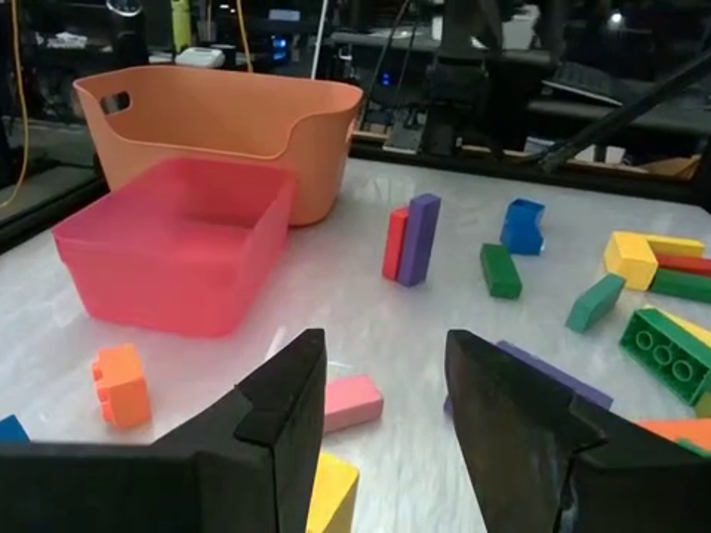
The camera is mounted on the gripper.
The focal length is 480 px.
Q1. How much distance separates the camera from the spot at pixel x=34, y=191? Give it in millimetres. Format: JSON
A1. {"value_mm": 2477}

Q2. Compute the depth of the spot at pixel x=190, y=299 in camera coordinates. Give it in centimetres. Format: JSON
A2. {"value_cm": 30.5}

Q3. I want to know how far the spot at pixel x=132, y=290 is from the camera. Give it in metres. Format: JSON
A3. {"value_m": 0.301}

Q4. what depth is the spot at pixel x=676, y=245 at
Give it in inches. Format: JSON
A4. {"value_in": 19.0}

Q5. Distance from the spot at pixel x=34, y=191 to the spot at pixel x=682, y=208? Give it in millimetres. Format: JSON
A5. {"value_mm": 2845}

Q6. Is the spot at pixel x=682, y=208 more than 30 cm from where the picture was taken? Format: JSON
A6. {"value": true}

